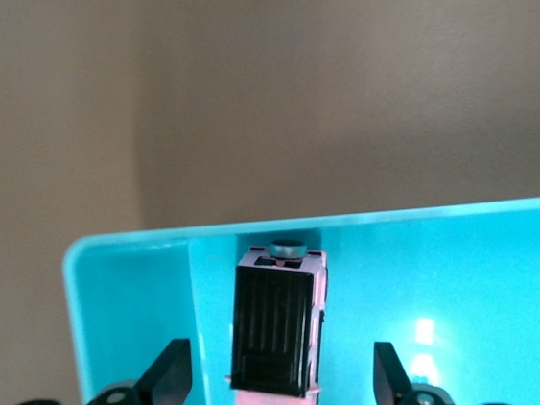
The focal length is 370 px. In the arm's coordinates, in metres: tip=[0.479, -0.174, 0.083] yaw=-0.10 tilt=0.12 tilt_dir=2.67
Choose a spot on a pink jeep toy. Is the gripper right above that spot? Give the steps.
Pink jeep toy: at (275, 357)
Going straight down, the gripper lands at: (293, 333)
Gap right in the picture ≈ -0.009 m
Gap up in the picture ≈ -0.013 m
Picture right, in the arm's axes = (cos(yaw), sin(yaw)) = (cos(-0.10), sin(-0.10)) = (0.995, -0.100)
Picture up, in the arm's axes = (-sin(yaw), cos(yaw)) = (0.100, 0.995)
Move = gap right × picture right + gap up × picture up = -0.009 × (0.995, -0.100) + (-0.013) × (0.100, 0.995) = (-0.010, -0.012) m
New position = tip + move = (0.479, -0.174) + (-0.010, -0.012) = (0.469, -0.186) m
Length of the move = √((-0.010)² + (-0.012)²) = 0.016 m
Lined up (within 0.02 m)? 0.016 < 0.02, so yes
